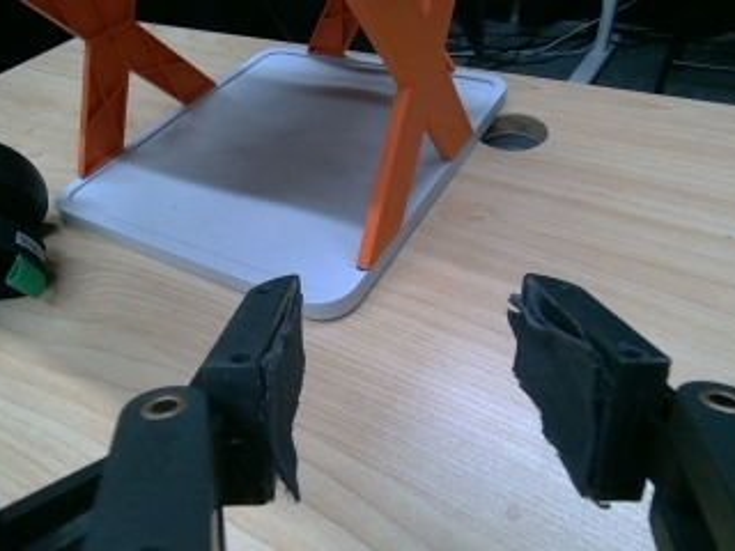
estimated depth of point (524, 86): 15.7 inches
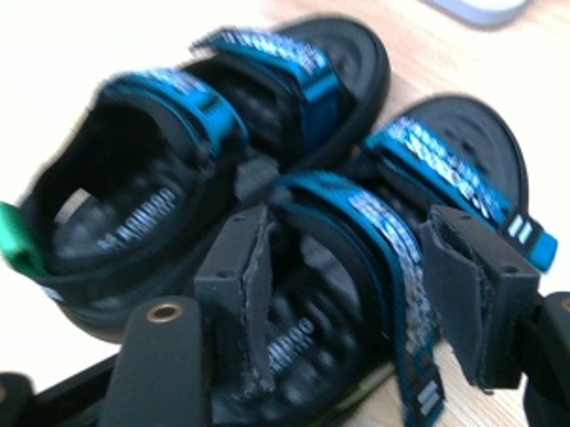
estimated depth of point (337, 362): 5.2 inches
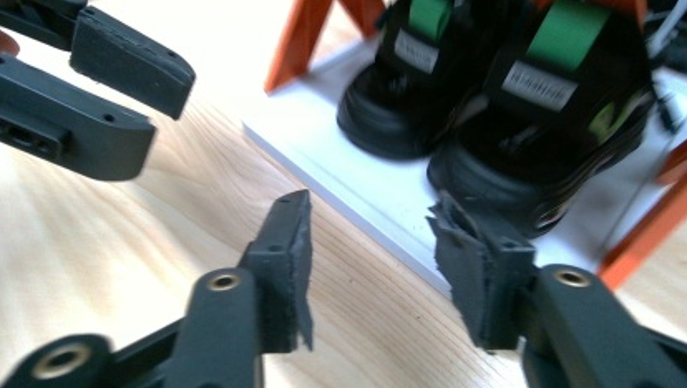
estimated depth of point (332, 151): 9.1 inches
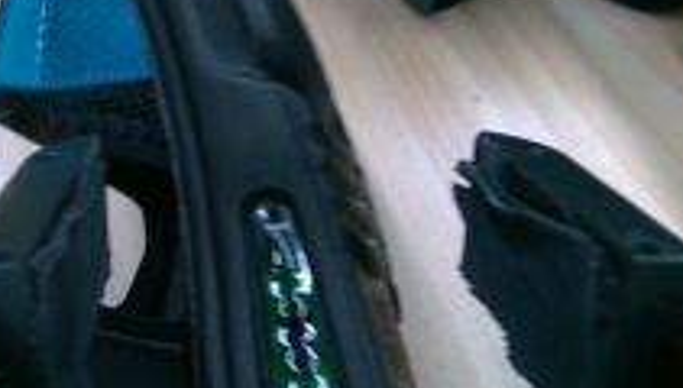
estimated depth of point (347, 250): 3.9 inches
